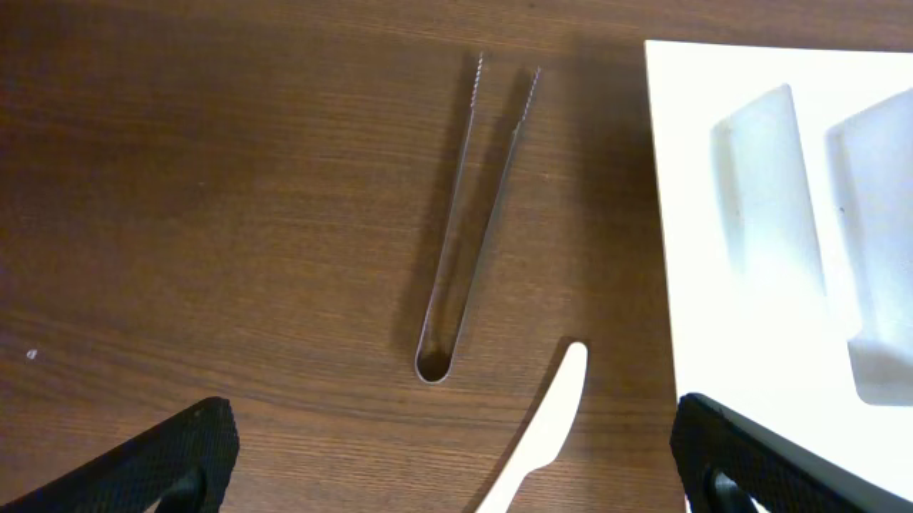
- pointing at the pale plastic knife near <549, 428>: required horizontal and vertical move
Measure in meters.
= right: 0.055, down: 0.139
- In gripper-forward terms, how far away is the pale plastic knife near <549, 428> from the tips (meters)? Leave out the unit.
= 0.131
